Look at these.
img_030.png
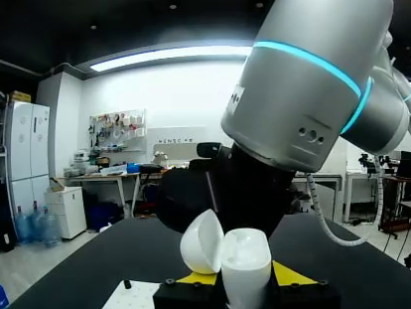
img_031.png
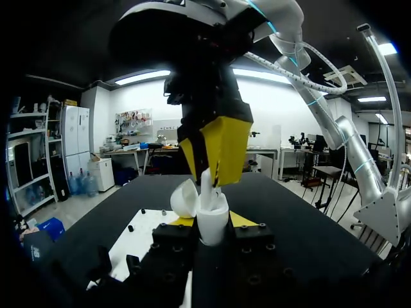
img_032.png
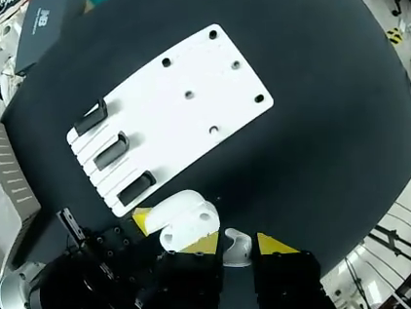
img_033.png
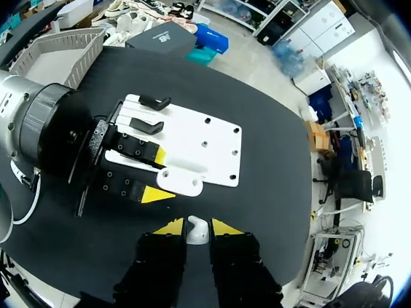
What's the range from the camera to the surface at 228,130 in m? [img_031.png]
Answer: Maybe 0.074 meters.
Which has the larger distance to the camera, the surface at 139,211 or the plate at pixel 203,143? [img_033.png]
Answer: The plate at pixel 203,143 lies farther out.
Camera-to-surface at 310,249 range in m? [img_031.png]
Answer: About 0.171 meters.
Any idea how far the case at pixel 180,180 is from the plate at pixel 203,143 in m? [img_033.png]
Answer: Roughly 0.185 meters.
